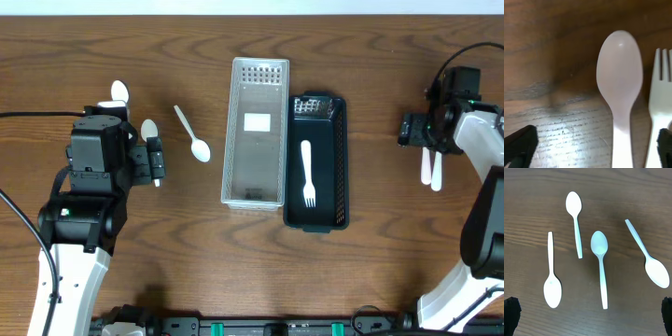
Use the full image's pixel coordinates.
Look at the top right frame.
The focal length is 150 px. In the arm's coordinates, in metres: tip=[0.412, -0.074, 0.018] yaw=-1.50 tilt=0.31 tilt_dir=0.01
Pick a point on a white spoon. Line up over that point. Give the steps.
White spoon: at (620, 70)
Where the gripper would land: (595, 122)
Error right in the image ≈ 0.018 m
Error up in the image ≈ 0.042 m
Image right, in the arm's axes = (cos(yaw), sin(yaw)) = (cos(-1.50), sin(-1.50)) = (0.071, -0.997)
Image up, in the arm's axes = (-sin(yaw), cos(yaw)) = (0.997, 0.071)
Move = error right × image right + error up × image up = 0.018 × (0.071, -0.997) + 0.042 × (0.997, 0.071) = (0.043, -0.015) m
New position = tip + move = (0.412, -0.074) + (0.043, -0.015) = (0.455, -0.089) m
Distance to move = √(0.043² + (-0.015)²) = 0.046 m
Lined up before moving (within 0.02 m)? 0.046 ≥ 0.02, so no
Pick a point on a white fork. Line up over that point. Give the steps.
White fork: at (667, 88)
Where the gripper would land: (595, 122)
Error right in the image ≈ 0.053 m
Error up in the image ≈ 0.028 m
Image right, in the arm's axes = (cos(yaw), sin(yaw)) = (cos(-1.50), sin(-1.50)) = (0.071, -0.997)
Image up, in the arm's axes = (-sin(yaw), cos(yaw)) = (0.997, 0.071)
Move = error right × image right + error up × image up = 0.053 × (0.071, -0.997) + 0.028 × (0.997, 0.071) = (0.032, -0.051) m
New position = tip + move = (0.412, -0.074) + (0.032, -0.051) = (0.444, -0.125) m
Distance to move = √(0.032² + (-0.051)²) = 0.060 m
Lined up before moving (within 0.02 m)? 0.060 ≥ 0.02, so no
